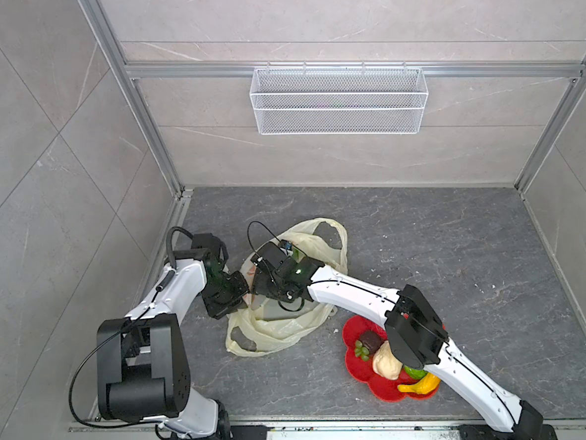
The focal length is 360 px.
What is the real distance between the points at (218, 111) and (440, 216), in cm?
74.4
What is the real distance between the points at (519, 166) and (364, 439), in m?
0.961
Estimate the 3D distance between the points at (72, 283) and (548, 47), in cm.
125.7
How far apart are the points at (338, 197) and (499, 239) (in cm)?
51.8
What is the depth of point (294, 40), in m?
0.890
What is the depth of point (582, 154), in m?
0.989
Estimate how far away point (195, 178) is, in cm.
123.0
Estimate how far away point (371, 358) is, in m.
0.823
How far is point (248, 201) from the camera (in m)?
1.190
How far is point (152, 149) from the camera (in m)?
1.101
